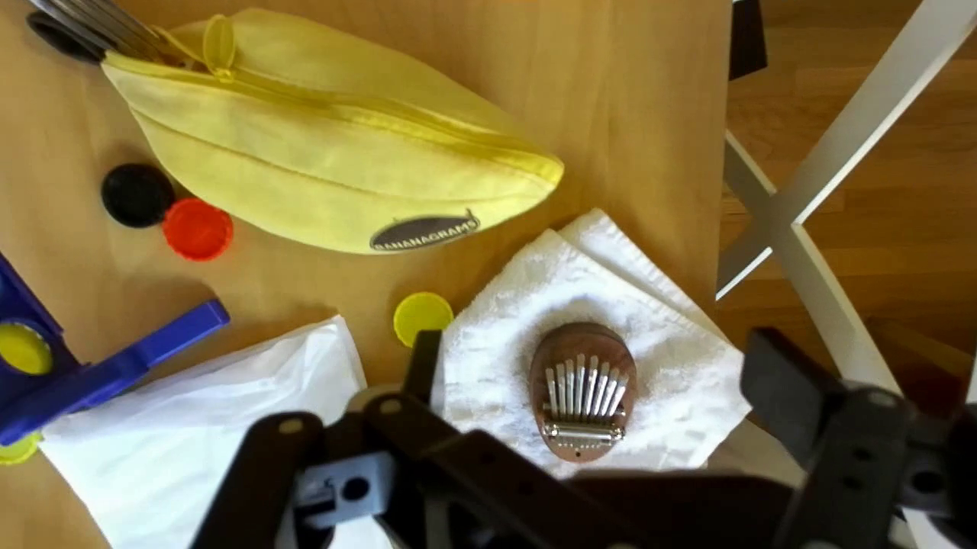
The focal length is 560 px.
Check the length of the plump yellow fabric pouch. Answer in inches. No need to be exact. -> 8
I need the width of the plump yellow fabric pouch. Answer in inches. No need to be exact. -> 4
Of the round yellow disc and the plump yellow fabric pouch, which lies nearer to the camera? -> plump yellow fabric pouch
